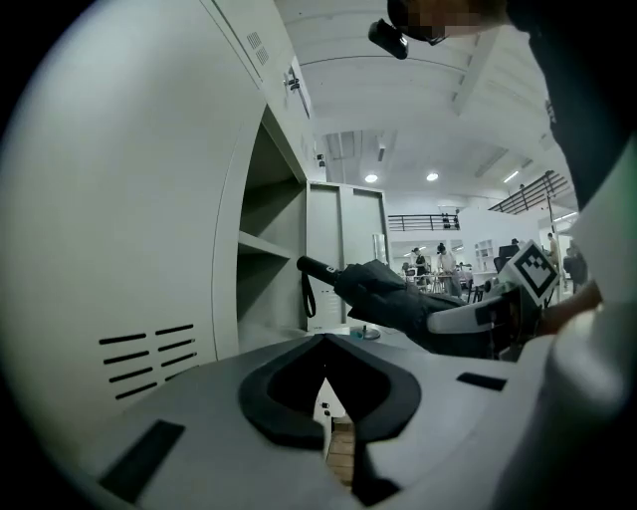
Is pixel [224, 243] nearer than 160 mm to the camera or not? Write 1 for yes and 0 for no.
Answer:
1
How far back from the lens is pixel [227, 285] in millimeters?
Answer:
125 mm
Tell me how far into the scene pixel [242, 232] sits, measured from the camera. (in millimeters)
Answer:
216 mm
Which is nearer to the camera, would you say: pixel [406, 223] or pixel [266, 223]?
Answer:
Pixel [266, 223]
